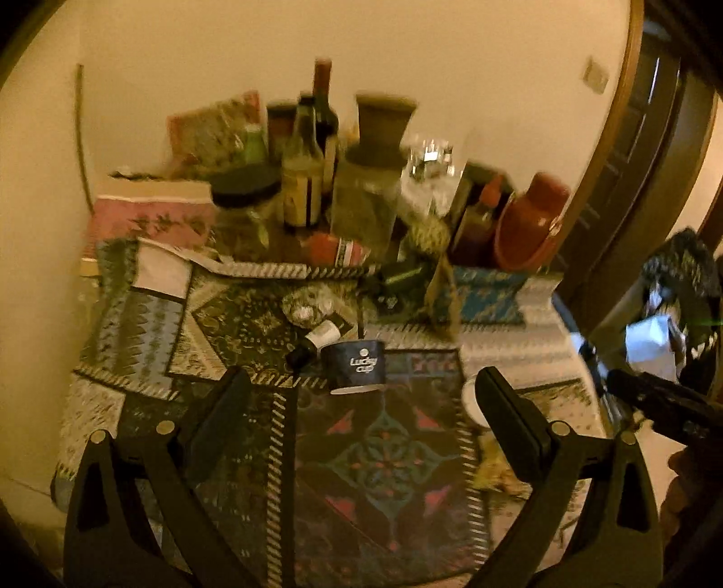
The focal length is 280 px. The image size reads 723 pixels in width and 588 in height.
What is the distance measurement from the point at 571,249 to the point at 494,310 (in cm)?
155.3

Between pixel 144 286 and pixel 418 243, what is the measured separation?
15.70 inches

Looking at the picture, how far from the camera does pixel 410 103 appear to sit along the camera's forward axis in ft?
0.966

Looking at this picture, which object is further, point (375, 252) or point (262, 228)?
point (375, 252)

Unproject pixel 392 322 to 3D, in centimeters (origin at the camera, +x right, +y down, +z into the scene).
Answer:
(4.1, 4.0, 35.8)

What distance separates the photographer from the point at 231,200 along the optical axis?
0.272m

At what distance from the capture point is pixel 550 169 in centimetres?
59.8

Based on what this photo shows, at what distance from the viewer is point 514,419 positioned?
77 millimetres

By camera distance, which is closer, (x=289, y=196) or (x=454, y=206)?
(x=289, y=196)

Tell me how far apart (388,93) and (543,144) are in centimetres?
43.3

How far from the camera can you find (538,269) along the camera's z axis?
0.388m

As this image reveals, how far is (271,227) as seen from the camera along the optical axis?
13.99 inches

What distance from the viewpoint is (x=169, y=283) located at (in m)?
0.298

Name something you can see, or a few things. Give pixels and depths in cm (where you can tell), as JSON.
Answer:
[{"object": "small bottle", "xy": [316, 341]}, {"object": "patterned tablecloth", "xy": [384, 471], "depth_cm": 23.2}, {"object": "dark blue paper cup", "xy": [356, 367], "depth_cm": 24.8}, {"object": "red flask", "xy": [531, 225], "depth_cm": 35.1}]

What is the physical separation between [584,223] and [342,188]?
1.689 m

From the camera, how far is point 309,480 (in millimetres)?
217

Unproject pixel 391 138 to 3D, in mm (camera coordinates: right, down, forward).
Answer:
(38, -197, 316)

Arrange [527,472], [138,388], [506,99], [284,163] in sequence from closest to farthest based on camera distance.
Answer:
[527,472]
[138,388]
[284,163]
[506,99]
